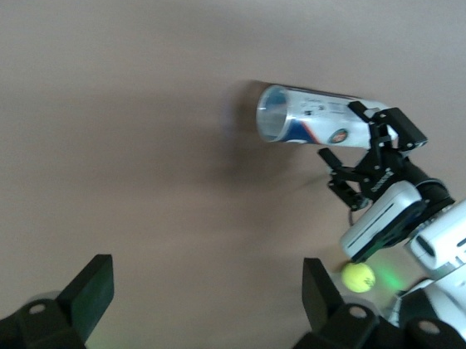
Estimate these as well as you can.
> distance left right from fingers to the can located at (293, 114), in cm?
Right 8.9 cm
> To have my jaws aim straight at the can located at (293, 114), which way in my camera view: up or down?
Up
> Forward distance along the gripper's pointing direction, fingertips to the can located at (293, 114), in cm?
23.7 cm
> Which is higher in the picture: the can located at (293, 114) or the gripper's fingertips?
The can located at (293, 114)
